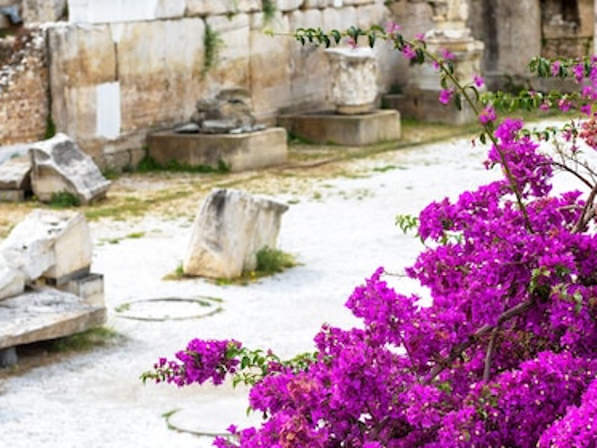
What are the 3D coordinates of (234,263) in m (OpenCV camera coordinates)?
(-0.43, 0.26, 10.97)

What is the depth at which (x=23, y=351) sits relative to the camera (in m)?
9.01

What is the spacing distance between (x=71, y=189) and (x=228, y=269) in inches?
140

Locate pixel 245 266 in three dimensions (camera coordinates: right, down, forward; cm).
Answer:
(-36, 29, 1113)

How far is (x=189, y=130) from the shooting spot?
54.2 ft

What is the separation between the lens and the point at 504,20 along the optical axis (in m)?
21.8

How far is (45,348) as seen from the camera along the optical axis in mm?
9124

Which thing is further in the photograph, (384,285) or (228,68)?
(228,68)

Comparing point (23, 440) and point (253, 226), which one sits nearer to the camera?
point (23, 440)

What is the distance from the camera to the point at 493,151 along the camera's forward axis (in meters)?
4.85

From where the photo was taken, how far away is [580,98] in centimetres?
501

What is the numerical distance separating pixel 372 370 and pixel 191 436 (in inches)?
148

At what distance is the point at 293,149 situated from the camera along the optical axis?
17.6m

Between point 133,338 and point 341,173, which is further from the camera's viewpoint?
point 341,173

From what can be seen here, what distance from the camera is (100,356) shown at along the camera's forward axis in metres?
9.07

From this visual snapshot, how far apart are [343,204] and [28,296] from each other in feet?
16.7

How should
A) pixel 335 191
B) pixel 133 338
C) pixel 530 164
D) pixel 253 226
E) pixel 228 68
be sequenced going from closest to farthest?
pixel 530 164, pixel 133 338, pixel 253 226, pixel 335 191, pixel 228 68

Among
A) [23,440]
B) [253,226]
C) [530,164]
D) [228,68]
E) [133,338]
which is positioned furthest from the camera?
[228,68]

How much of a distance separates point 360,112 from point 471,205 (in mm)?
13720

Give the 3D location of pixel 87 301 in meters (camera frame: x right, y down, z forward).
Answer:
(-1.24, 0.46, 9.61)

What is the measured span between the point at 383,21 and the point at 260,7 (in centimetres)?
305

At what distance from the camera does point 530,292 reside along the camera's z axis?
161 inches

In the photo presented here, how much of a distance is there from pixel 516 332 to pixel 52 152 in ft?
34.0
